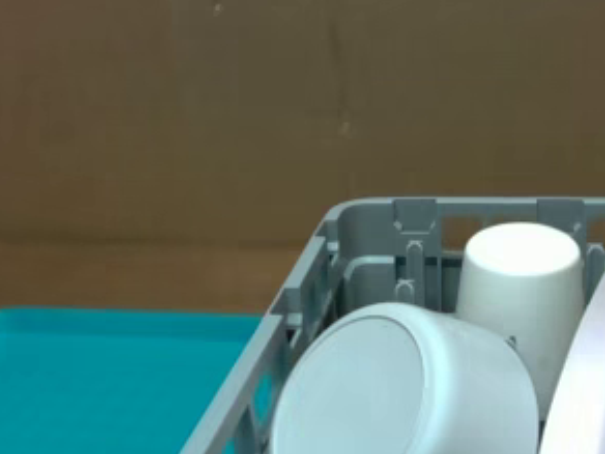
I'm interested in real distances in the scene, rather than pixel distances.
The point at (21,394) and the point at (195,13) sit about 343 mm from each other.
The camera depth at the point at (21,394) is 463 mm.
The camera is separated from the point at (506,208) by 432 mm.
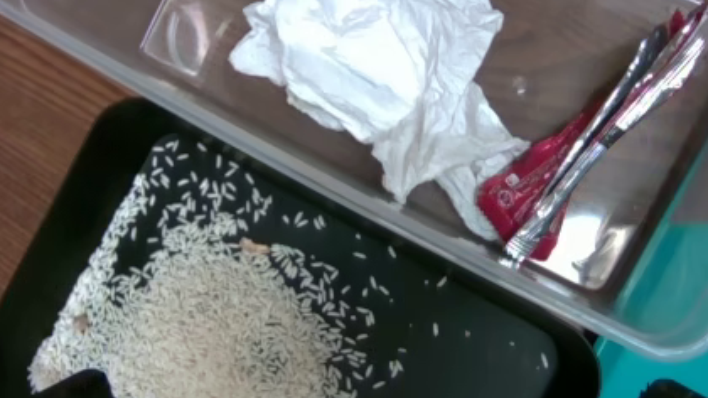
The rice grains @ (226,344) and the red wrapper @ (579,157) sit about 204 mm from each other.
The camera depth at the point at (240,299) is 300 mm.
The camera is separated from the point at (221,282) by 302 mm.
